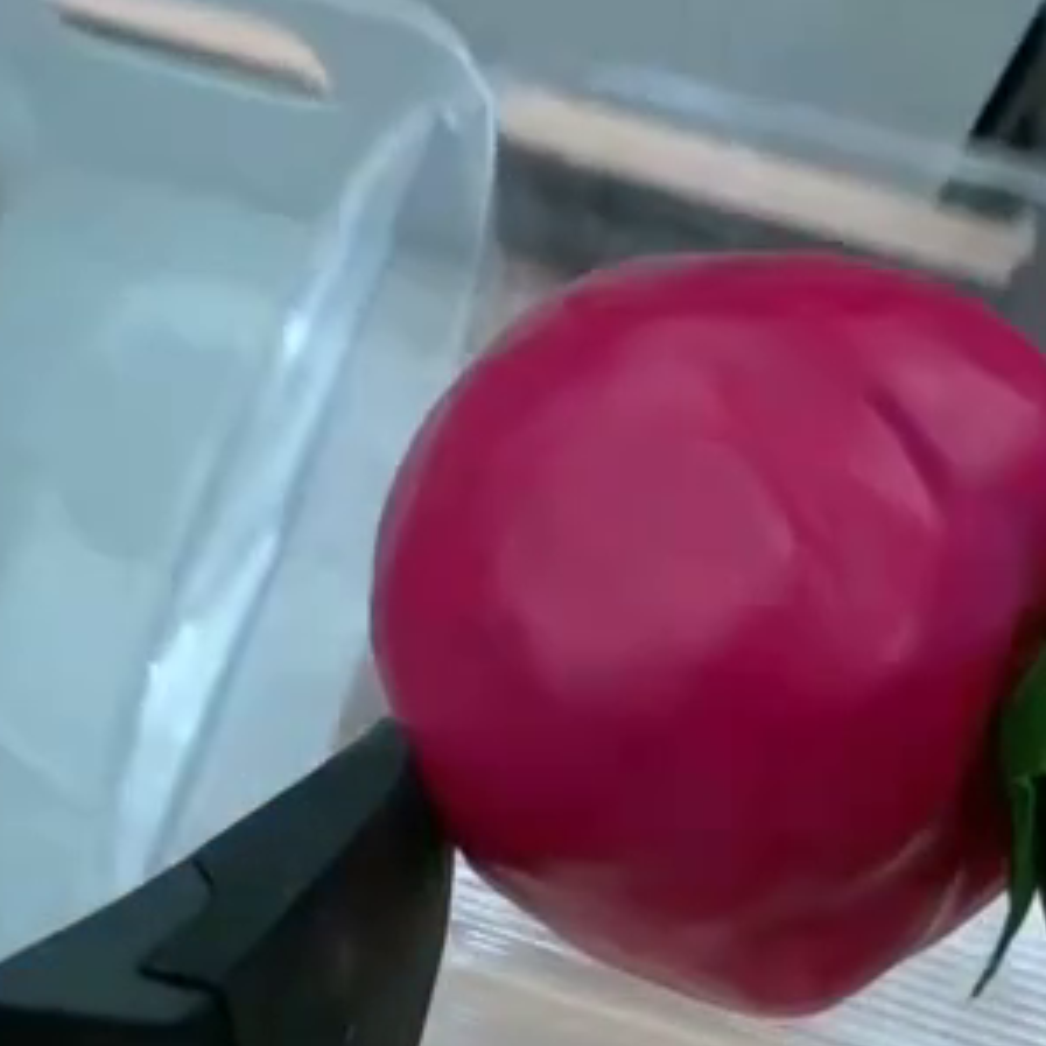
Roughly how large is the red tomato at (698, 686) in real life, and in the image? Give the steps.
Actual size ≈ 5.8 cm
Opposite edges: (603, 956), (849, 259)
Apparent size = sqrt((849 - 603)^2 + (956 - 259)^2) = 739 px
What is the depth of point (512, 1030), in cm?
23.0
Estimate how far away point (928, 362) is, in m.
0.083
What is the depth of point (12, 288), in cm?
26.0
